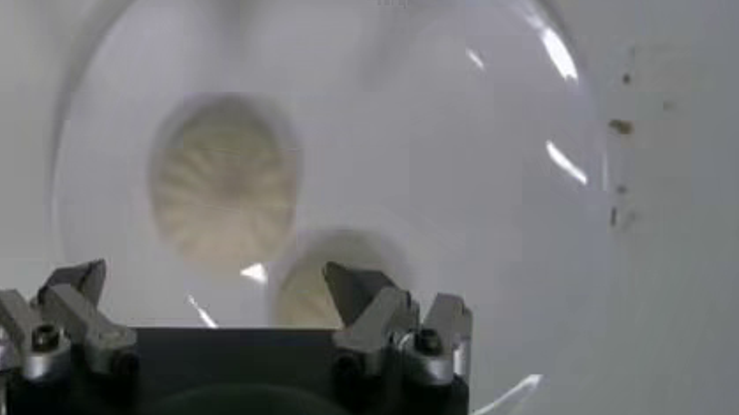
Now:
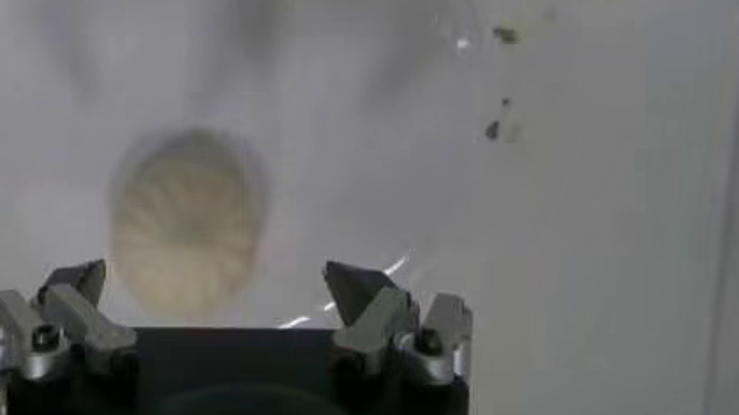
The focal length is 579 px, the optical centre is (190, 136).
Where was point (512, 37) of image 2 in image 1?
[628, 128]
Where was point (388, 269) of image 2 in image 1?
[521, 351]
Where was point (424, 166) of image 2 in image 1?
[552, 254]
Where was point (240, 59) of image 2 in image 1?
[380, 162]
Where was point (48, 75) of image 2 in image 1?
[204, 186]
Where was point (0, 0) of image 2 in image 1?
[160, 120]
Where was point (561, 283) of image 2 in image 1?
[682, 357]
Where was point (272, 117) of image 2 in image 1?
[411, 215]
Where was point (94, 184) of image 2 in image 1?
[248, 285]
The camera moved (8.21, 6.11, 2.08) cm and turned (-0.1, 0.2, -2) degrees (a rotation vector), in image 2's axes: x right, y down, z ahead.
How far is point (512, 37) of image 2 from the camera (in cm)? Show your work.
Match in image 1: (628, 128)
Lens distortion: small
With the camera's turn undone = (628, 128) rotated by (0.1, -0.2, 2) degrees = (625, 142)
Parallax in x = 625 - 512 = 113 px
Pixels from centre = 625 - 190 = 435 px
Depth = (focal length × move right - pixels from centre × move ahead) / parallax = (579 × 8.21 - 435 × 2.08) / 113 = (4753.59 - 904.8) / 113 = 3848.79 / 113 = 34.1 cm
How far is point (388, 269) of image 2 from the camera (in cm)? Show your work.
Match in image 1: (521, 351)
Lens distortion: small
With the camera's turn undone = (521, 351) rotated by (0.1, -0.2, 2) degrees = (510, 361)
Parallax in x = 510 - 388 = 122 px
Pixels from centre = 510 - 190 = 320 px
Depth = (focal length × move right - pixels from centre × move ahead) / parallax = (579 × 8.21 - 320 × 2.08) / 122 = (4753.59 - 665.6) / 122 = 4087.99 / 122 = 33.5 cm
